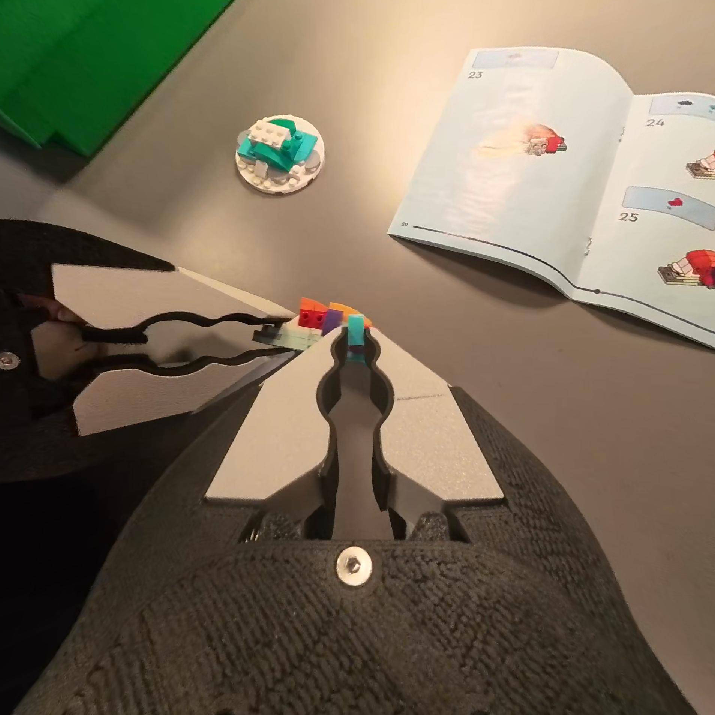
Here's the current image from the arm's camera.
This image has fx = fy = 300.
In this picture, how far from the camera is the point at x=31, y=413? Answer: Depth: 4.3 inches.
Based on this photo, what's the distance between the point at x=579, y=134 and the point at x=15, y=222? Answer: Around 11.7 inches.
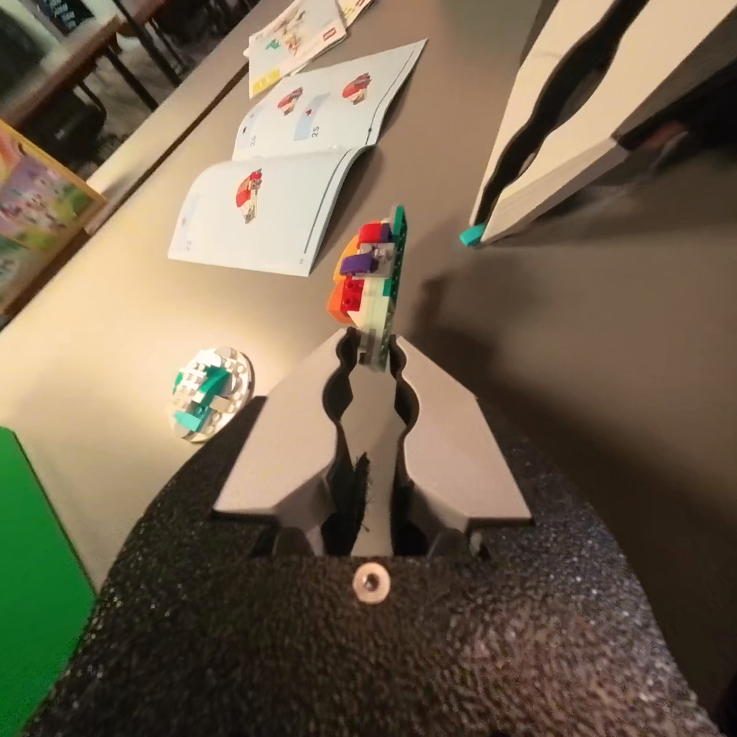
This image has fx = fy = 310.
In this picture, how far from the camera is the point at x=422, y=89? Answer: Depth: 9.6 inches.
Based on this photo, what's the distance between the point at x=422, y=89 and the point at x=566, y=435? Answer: Around 11.0 inches.
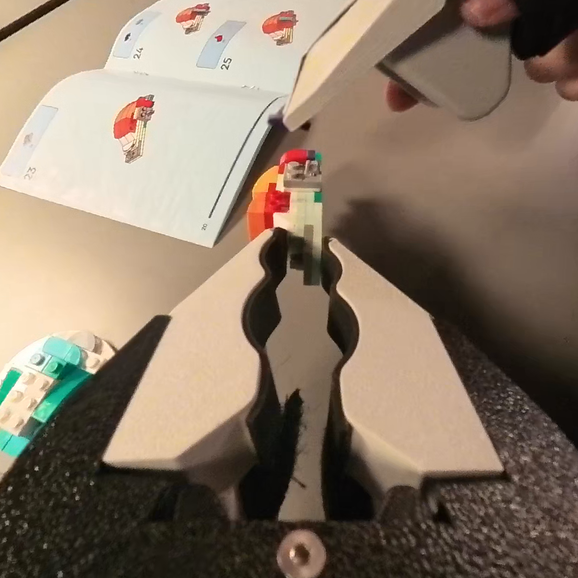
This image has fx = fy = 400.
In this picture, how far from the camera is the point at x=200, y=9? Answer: Depth: 12.7 inches.
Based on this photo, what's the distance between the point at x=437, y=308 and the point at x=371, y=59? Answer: Around 4.0 inches.
